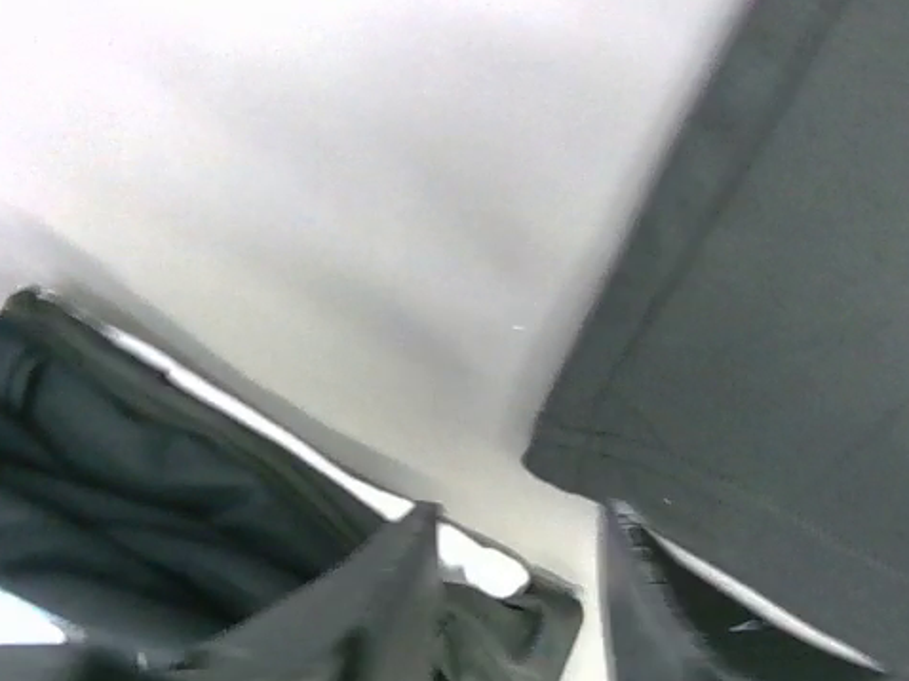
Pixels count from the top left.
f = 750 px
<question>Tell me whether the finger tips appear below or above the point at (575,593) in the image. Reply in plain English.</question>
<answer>In the image, the finger tips are above the point at (575,593).</answer>
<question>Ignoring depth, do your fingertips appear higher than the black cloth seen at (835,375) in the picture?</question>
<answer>No.</answer>
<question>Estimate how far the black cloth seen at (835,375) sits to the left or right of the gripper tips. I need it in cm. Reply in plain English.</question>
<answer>It's 6.9 cm to the right.</answer>
